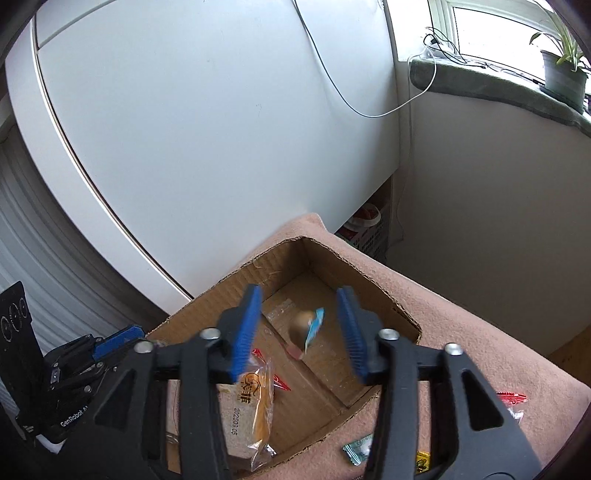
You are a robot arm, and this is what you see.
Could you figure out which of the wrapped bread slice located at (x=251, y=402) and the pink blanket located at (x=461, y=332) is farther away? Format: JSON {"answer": "pink blanket"}
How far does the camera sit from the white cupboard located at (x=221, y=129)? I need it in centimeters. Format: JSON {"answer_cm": 23.4}
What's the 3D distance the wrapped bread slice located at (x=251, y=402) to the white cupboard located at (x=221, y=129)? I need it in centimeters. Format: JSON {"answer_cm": 26.8}
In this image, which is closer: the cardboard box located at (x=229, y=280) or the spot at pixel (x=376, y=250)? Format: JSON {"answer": "cardboard box located at (x=229, y=280)"}
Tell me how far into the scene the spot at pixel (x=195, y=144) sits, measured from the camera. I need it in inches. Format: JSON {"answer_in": 8.7}
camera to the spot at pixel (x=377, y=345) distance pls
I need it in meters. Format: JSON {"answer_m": 0.072}
